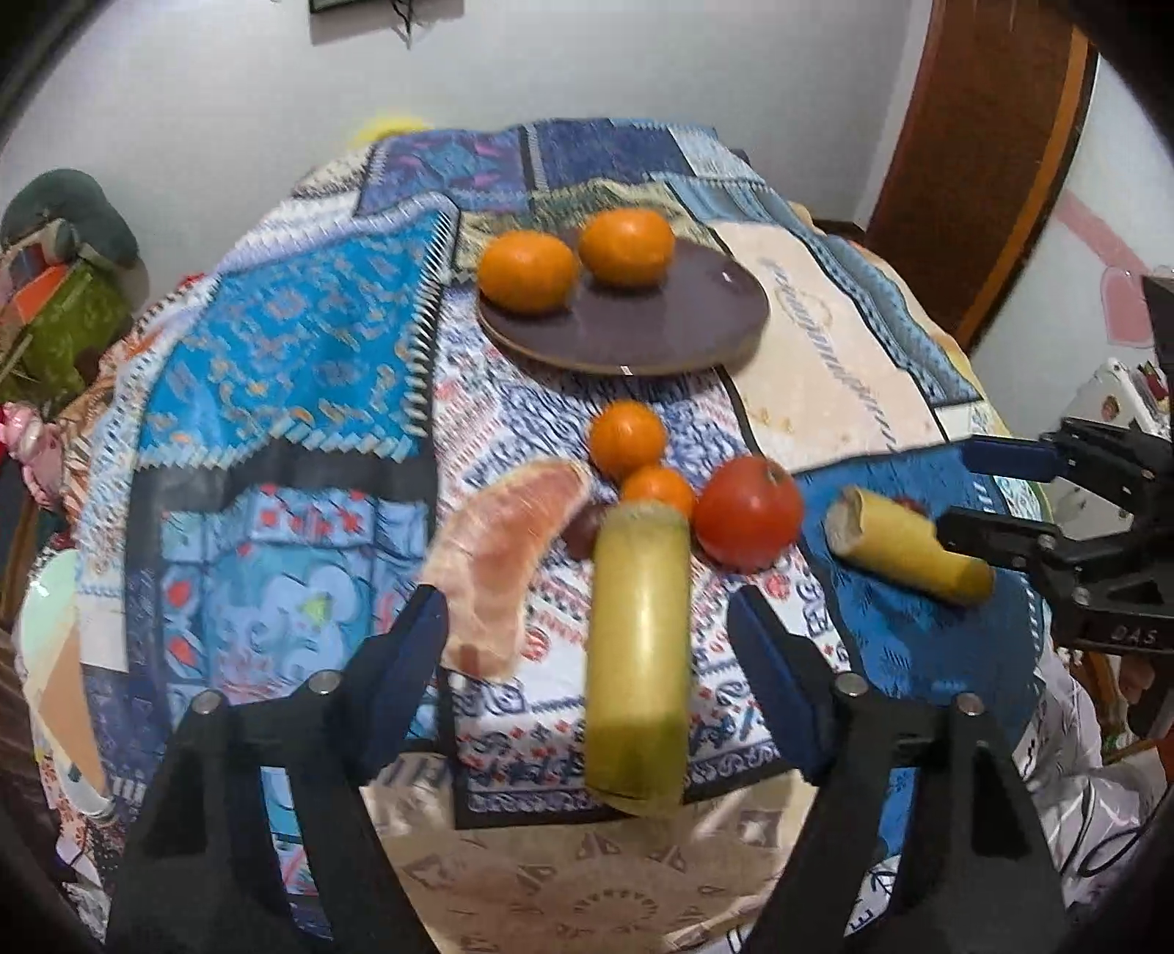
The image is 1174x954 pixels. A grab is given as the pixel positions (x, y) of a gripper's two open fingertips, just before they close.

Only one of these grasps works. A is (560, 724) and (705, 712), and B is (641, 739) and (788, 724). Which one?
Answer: A

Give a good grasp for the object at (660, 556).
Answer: [[554, 660], [710, 664]]

